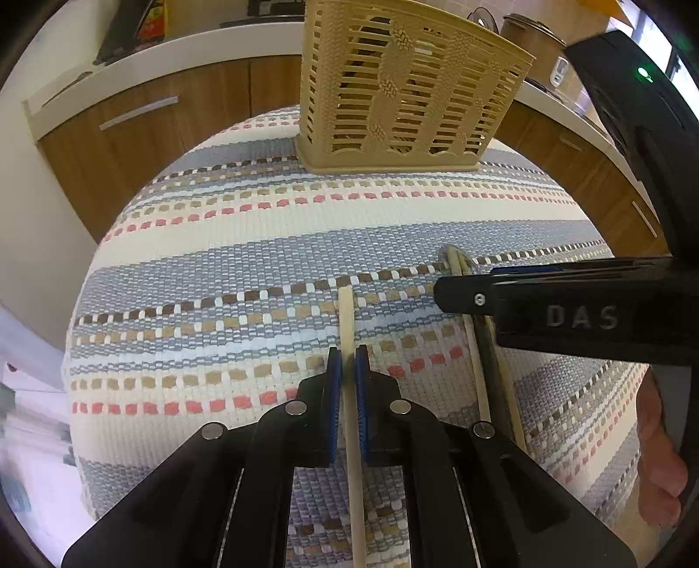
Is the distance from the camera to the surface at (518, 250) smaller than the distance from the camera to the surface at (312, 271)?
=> no
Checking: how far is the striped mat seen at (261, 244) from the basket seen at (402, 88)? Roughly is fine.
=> 143 mm
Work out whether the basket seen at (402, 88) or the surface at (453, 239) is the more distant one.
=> the surface at (453, 239)
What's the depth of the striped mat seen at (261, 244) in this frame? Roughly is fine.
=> 159 mm
